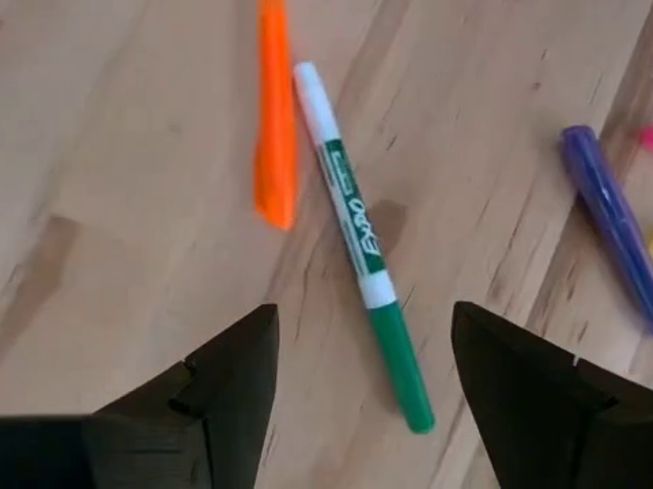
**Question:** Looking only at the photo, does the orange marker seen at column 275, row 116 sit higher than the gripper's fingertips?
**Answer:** Yes.

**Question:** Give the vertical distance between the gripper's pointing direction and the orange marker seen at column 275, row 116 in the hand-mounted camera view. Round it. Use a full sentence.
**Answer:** The gripper-frame vertical offset from the gripper line to the orange marker seen at column 275, row 116 comes out to 4cm up.

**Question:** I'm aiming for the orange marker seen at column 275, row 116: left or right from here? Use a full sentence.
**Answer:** To bring the tool in line with the orange marker seen at column 275, row 116, nudge it left.

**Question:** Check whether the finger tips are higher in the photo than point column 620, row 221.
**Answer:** No.

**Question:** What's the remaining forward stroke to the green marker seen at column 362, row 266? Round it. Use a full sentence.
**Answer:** Along the gripper's pointing direction, the green marker seen at column 362, row 266 lies ahead of the fingertips by 5cm.

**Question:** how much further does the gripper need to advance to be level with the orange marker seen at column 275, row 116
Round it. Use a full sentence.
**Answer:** The fingertips would draw even with the orange marker seen at column 275, row 116 after a forward move of 7cm.

